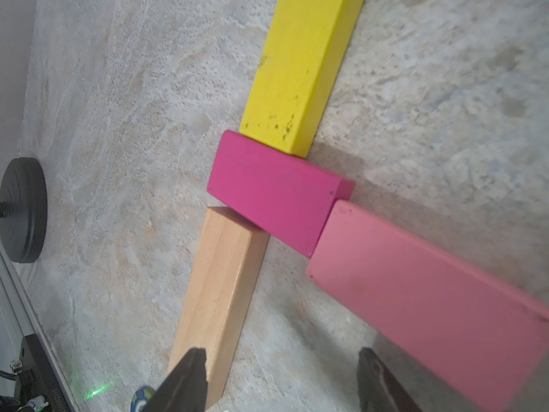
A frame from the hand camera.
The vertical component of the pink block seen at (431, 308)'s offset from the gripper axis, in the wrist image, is 1 in up.
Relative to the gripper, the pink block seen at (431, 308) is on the right.
